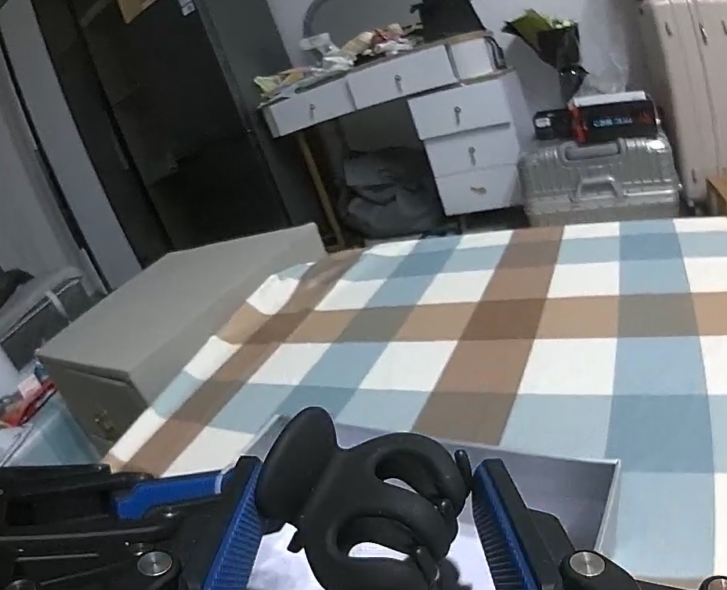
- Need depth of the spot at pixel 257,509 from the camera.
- Around 100 mm.
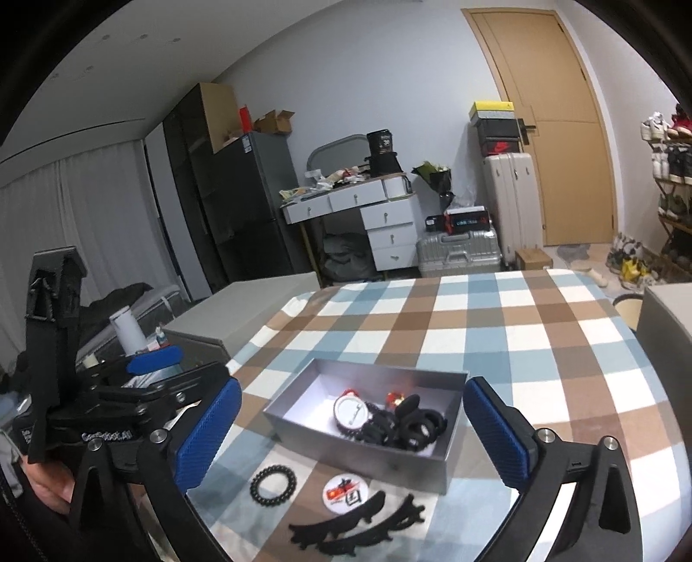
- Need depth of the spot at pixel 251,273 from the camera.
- Around 2314 mm.
